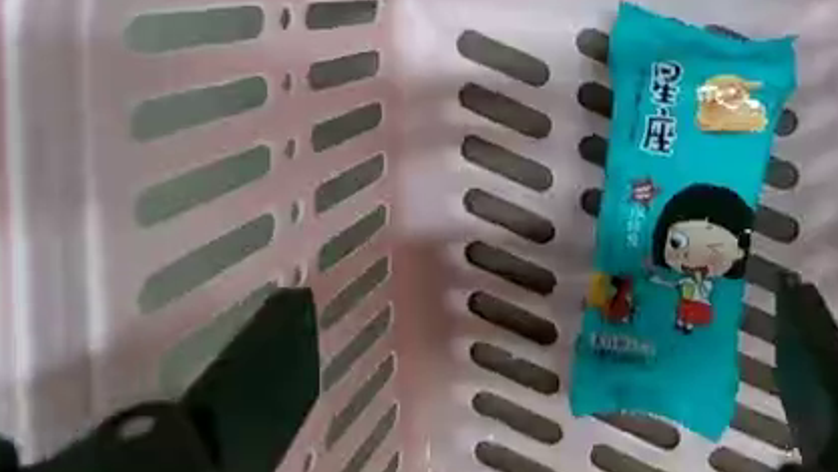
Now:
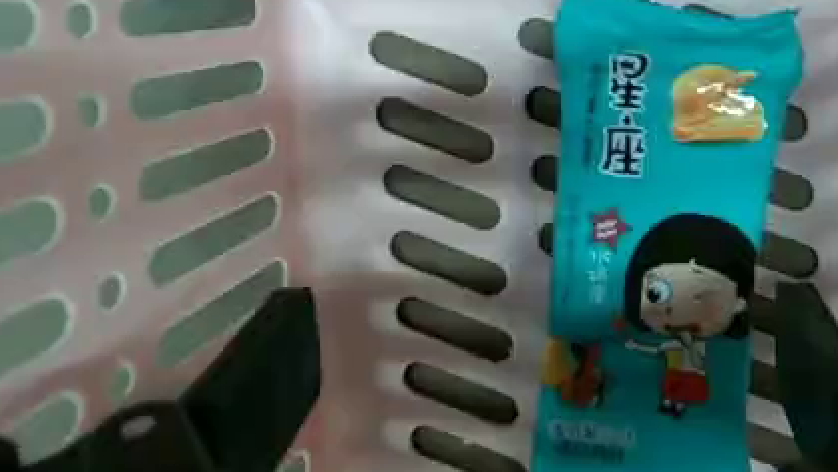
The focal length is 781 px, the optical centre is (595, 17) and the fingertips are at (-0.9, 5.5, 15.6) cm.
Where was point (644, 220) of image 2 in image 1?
[671, 187]
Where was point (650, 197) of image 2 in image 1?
[676, 171]
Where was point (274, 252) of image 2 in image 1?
[381, 198]
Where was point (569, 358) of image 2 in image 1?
[610, 287]
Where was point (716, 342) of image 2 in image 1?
[719, 280]
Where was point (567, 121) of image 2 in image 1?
[618, 110]
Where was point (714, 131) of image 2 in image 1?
[728, 124]
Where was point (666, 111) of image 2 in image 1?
[692, 107]
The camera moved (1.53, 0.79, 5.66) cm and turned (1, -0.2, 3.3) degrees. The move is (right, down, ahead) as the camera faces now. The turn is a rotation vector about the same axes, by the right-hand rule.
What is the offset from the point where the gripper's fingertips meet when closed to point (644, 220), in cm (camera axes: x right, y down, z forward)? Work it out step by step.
Match in image 1: (671, 187)
Lens distortion: small
Without the rotation = (671, 187) rotated by (-1, 0.2, -3.3) degrees = (684, 197)
Disparity in x = 684 − 644 = 40 px
Pixels from centre = 684 − 595 = 89 px
Depth = (focal length × move right − pixels from centre × move ahead) / disparity = (781 × 1.53 − 89 × 5.66) / 40 = (1194.93 − 503.74) / 40 = 691.19 / 40 = 17.3 cm
Right of the camera = (x − centre x) × depth / focal length = (644 − 595) × 17.3 / 781 = 1.1 cm
Down from the camera = (y − centre y) × depth / focal length = (220 − 17) × 17.3 / 781 = 4.5 cm
Offset = (right, down, depth) − fingertips = (1.1, 4.5, 17.3) − (-0.9, 5.5, 15.6) = (2.0, -1.0, 1.7) cm
Between the fingers? no
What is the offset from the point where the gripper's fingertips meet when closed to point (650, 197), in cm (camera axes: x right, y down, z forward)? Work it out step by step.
Match in image 1: (676, 171)
Lens distortion: small
Without the rotation = (676, 171) rotated by (-1, 0.2, -3.3) degrees = (688, 180)
Disparity in x = 688 − 650 = 38 px
Pixels from centre = 688 − 595 = 93 px
Depth = (focal length × move right − pixels from centre × move ahead) / disparity = (781 × 1.53 − 93 × 5.66) / 38 = (1194.93 − 526.38) / 38 = 668.55 / 38 = 17.6 cm
Right of the camera = (x − centre x) × depth / focal length = (650 − 595) × 17.6 / 781 = 1.2 cm
Down from the camera = (y − centre y) × depth / focal length = (197 − 17) × 17.6 / 781 = 4.1 cm
Offset = (right, down, depth) − fingertips = (1.2, 4.1, 17.6) − (-0.9, 5.5, 15.6) = (2.1, -1.4, 2.0) cm
Between the fingers? no
